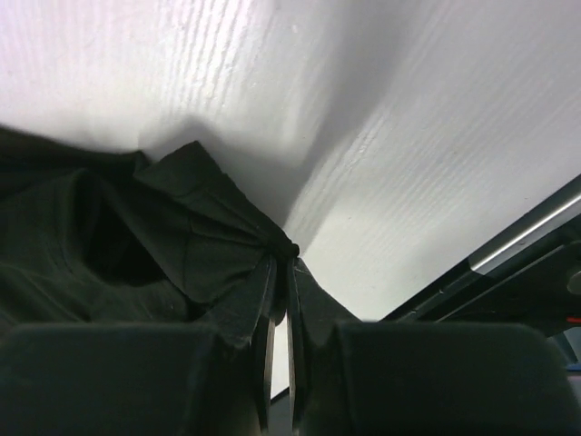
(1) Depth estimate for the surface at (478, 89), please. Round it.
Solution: 12 centimeters
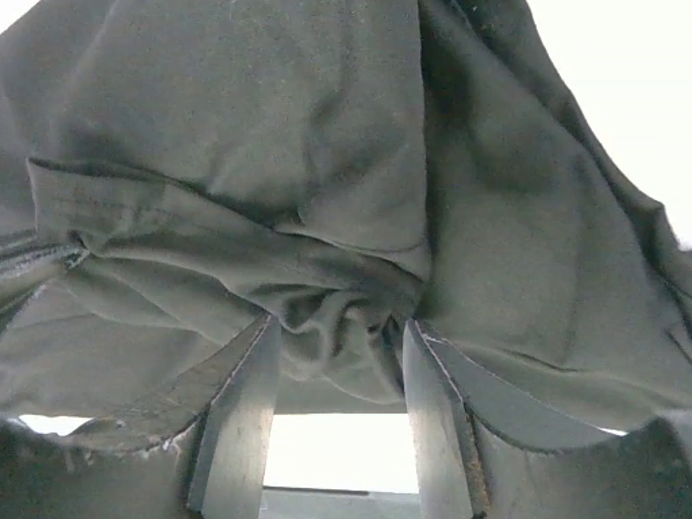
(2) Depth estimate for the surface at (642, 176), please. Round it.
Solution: 15 centimeters
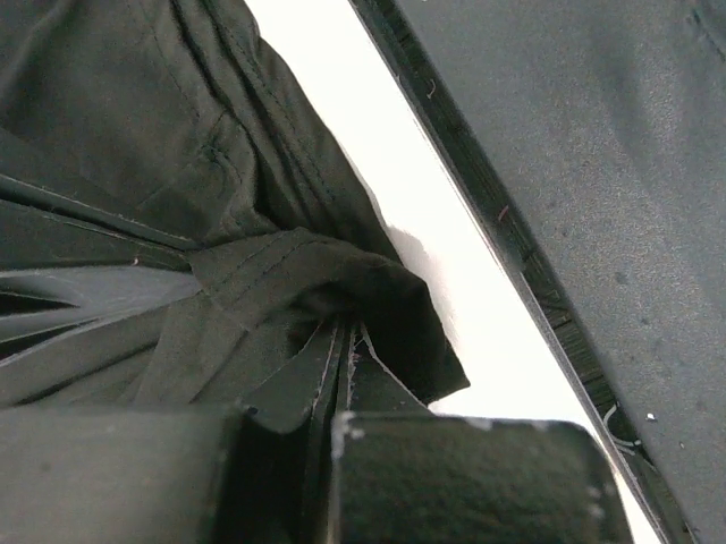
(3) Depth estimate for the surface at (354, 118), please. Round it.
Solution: 14 centimeters
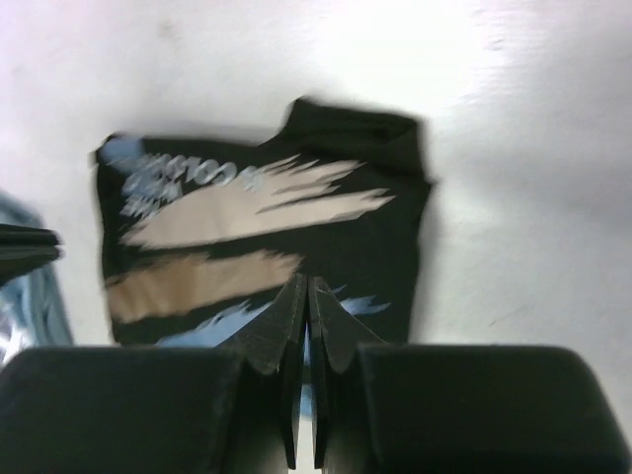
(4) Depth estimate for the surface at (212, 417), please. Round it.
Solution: 3 centimeters
